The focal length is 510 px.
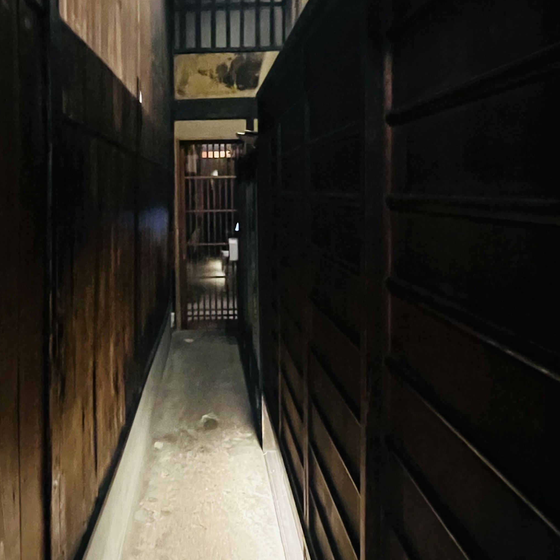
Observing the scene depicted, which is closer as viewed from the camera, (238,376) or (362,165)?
(362,165)

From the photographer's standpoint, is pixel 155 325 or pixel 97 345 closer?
pixel 97 345

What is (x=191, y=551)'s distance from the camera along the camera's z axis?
3467mm

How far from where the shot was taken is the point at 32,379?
1.68 meters

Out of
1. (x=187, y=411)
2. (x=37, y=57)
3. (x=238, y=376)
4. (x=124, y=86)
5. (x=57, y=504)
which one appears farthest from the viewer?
(x=238, y=376)

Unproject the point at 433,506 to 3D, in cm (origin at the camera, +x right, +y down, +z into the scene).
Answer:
(36, 55, 138)

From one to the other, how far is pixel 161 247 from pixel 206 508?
3496 mm

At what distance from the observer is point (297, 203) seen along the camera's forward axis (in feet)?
10.3

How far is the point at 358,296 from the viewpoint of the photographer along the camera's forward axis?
6.32ft

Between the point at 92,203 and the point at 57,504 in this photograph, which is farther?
the point at 92,203

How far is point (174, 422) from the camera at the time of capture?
209 inches

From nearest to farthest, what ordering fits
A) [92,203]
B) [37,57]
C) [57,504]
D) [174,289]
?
1. [37,57]
2. [57,504]
3. [92,203]
4. [174,289]

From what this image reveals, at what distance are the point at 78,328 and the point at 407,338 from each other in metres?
1.53

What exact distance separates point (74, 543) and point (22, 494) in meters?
0.87

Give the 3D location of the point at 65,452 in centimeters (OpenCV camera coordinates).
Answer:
(-91, 72, 212)

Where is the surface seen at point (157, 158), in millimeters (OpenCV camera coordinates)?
(-1529, -1502, 5964)

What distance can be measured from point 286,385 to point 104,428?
4.33ft

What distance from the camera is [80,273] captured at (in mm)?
2357

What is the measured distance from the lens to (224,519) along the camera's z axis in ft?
12.6

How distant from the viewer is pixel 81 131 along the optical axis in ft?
7.48

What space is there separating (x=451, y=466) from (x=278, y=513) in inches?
112

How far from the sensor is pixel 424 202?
1.36 m

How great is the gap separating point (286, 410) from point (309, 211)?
5.24 ft
